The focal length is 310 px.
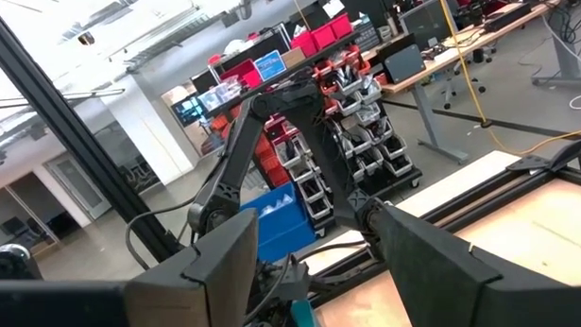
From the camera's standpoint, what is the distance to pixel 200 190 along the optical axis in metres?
0.452

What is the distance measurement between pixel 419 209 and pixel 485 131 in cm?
231.1

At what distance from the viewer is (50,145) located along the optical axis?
4.762m

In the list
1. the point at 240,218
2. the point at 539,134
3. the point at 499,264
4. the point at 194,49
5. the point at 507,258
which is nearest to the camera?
the point at 499,264

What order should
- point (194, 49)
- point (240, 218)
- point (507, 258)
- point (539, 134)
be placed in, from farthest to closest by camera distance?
point (194, 49)
point (539, 134)
point (507, 258)
point (240, 218)

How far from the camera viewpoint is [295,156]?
2285mm

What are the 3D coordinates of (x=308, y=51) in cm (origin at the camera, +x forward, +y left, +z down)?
(212.7, -12.4, -78.0)

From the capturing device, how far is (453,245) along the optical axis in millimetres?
73

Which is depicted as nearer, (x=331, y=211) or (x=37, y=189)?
(x=331, y=211)

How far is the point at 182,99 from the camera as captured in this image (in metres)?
5.127

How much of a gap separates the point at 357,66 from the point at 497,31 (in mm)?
931

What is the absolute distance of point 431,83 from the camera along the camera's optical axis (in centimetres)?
433.7

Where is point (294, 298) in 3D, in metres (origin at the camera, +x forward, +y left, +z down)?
(0.457, -0.006, 0.203)

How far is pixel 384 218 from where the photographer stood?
10.1 centimetres

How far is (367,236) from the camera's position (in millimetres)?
613

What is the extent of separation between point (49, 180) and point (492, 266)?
6.208m

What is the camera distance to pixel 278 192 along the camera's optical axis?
254.7 cm

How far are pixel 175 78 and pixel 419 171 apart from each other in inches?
166.96

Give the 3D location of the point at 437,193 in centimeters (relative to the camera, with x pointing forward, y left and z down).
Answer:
(74.5, -36.1, 7.3)

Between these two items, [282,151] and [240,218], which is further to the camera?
[282,151]

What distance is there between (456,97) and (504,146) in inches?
55.82

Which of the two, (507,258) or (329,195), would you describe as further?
(329,195)

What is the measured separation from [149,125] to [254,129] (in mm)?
5272
